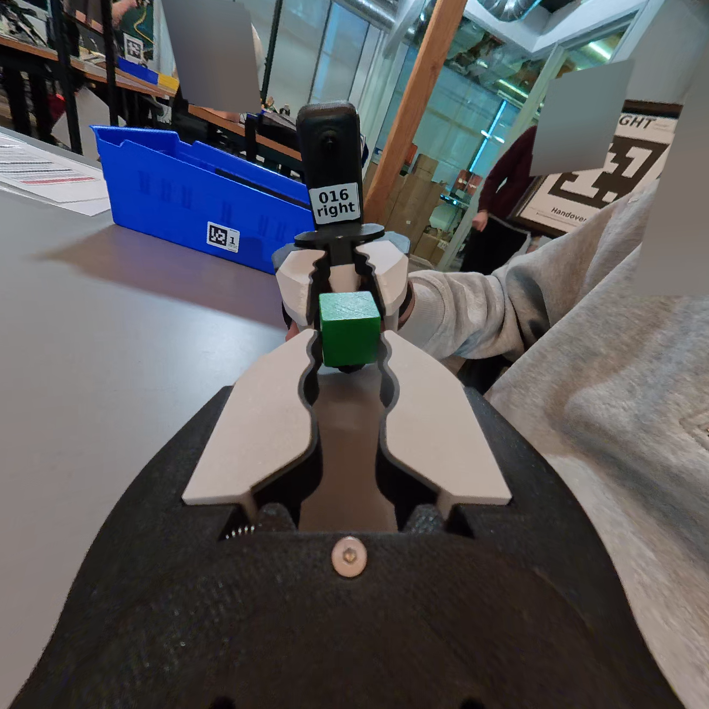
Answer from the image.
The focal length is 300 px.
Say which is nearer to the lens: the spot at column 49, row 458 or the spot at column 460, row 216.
the spot at column 49, row 458
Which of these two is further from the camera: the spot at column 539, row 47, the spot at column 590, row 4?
the spot at column 539, row 47
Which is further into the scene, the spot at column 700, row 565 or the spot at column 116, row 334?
the spot at column 116, row 334
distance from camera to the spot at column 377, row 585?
4.7 cm
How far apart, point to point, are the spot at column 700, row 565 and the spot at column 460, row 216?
560.9 cm
